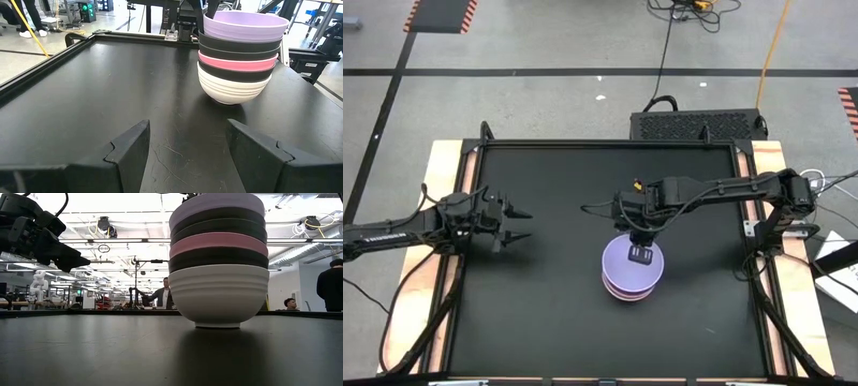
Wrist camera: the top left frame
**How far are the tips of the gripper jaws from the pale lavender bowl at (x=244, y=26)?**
19.8 cm

